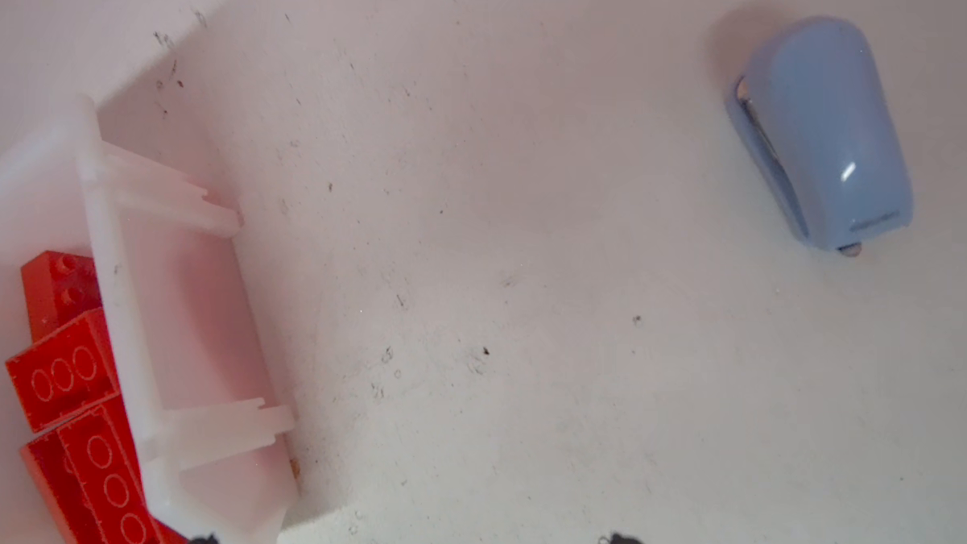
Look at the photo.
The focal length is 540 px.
The pale blue stapler is the target; the vertical direction the red lego at pixel (x=63, y=371) needs to travel in the image is up.
If the robot picked up the pale blue stapler, it would carry it to the red lego at pixel (x=63, y=371) by moving it to the left in the frame.
Judged by distance to the camera, the red lego at pixel (x=63, y=371) versus the pale blue stapler is farther.
